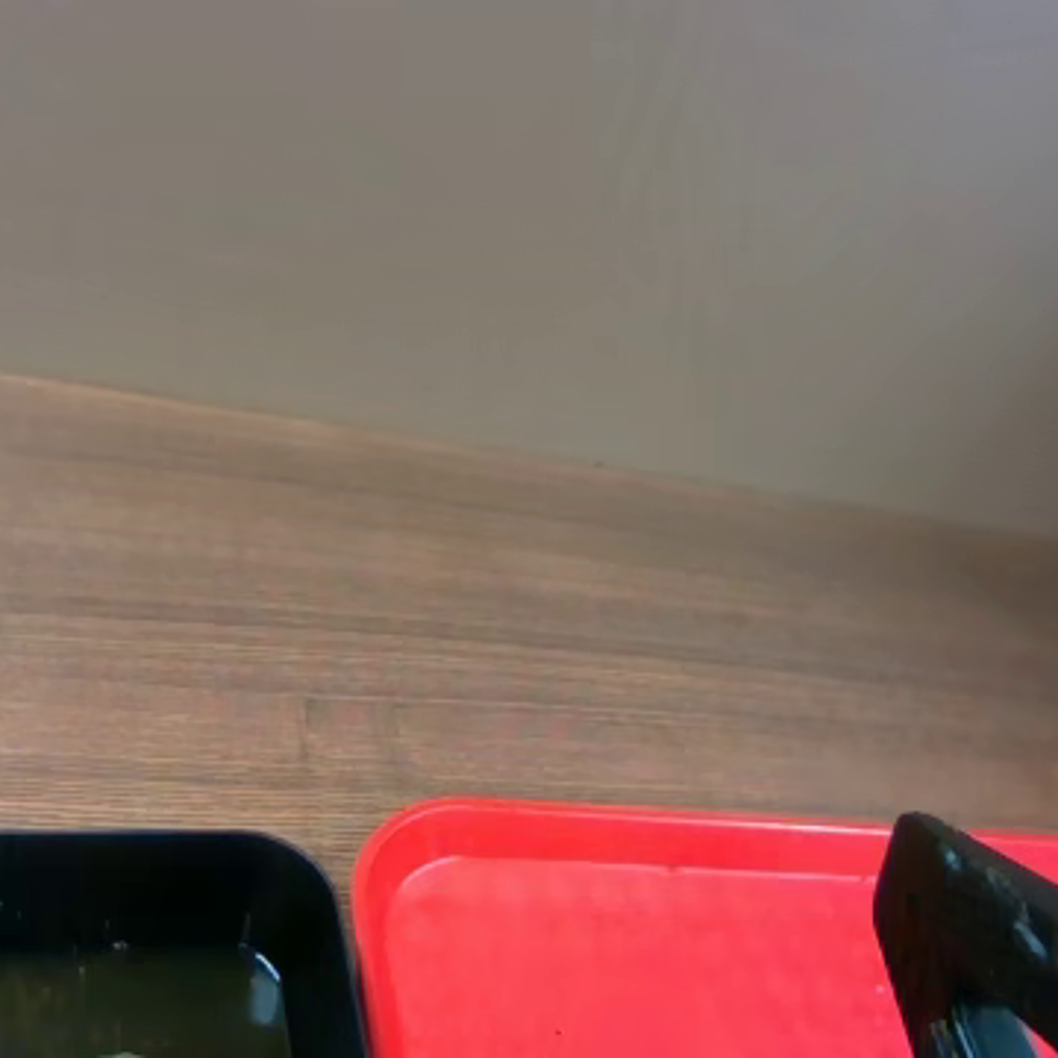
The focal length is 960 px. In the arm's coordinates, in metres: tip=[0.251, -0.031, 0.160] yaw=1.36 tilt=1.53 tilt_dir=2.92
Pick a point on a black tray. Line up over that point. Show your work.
Black tray: pixel (54, 894)
Going straight down, the gripper lands: below the image
Offset right in the image ≈ -0.058 m
Offset up in the image ≈ 0.108 m
Image right, in the arm's axes = (cos(yaw), sin(yaw)) = (cos(1.36), sin(1.36)) = (0.209, 0.978)
Image up, in the arm's axes = (-sin(yaw), cos(yaw)) = (-0.978, 0.209)
Move = offset right · image right + offset up · image up = -0.058 · (0.209, 0.978) + 0.108 · (-0.978, 0.209) = (-0.118, -0.034) m
Goal = tip + move = (0.251, -0.031) + (-0.118, -0.034) = (0.133, -0.065) m
Distance to move = √((-0.118)² + (-0.034)²) = 0.123 m
Lined up before the move (within 0.02 m)? 0.123 ≥ 0.02, so no
